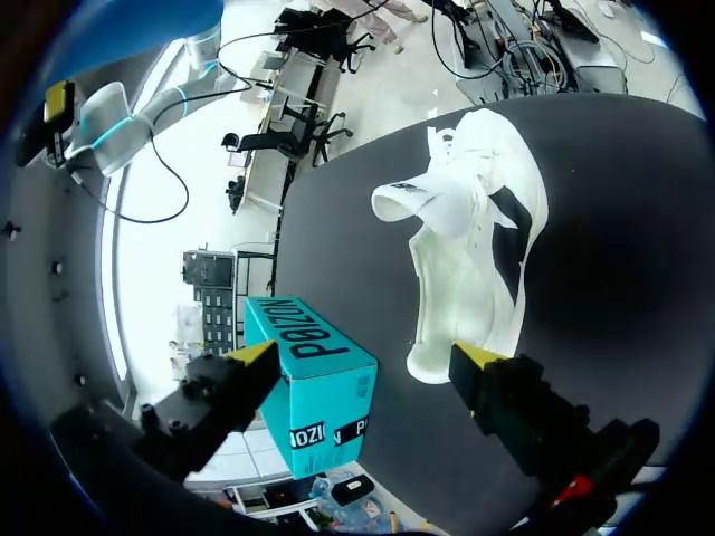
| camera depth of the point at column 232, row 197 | 2.33 meters. |
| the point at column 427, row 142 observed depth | 0.33 meters. |
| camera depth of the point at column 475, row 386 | 0.07 meters. |
